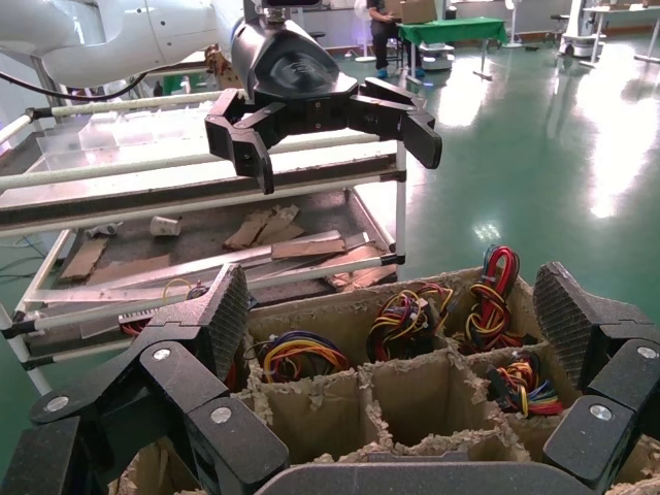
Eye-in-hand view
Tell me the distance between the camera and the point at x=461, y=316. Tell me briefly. The point at x=461, y=316 sits about 0.49 meters away.
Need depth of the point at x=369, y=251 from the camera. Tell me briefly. 1.51 meters.
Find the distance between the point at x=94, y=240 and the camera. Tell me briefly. It's 1.67 meters away.
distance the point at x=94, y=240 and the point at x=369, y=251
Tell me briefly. The distance is about 1.00 meters.
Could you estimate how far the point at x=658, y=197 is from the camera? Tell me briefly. I'd estimate 2.36 meters.
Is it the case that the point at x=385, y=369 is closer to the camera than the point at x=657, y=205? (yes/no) yes
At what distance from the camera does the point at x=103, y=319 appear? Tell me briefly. Roughly 1.33 meters from the viewpoint.
